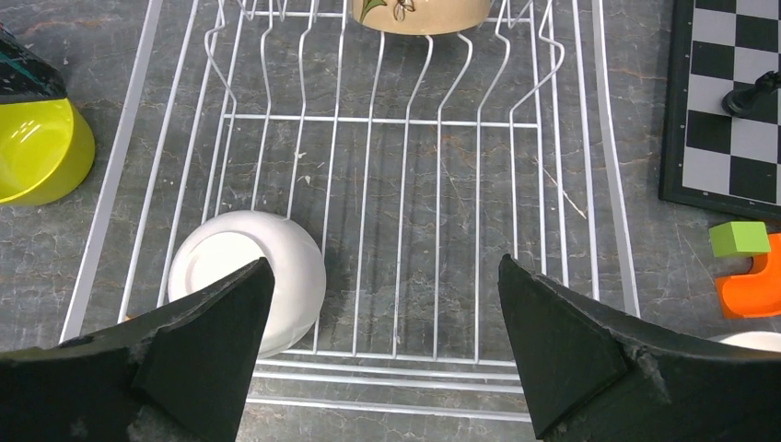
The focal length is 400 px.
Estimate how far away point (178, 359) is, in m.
0.08
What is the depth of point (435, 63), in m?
0.38
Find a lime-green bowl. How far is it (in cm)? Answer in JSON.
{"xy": [47, 142], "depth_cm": 36.3}
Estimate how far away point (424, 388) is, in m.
0.30
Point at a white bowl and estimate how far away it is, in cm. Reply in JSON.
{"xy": [242, 235], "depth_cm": 25.9}
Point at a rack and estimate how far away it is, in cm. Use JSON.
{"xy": [413, 335], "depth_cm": 31.6}
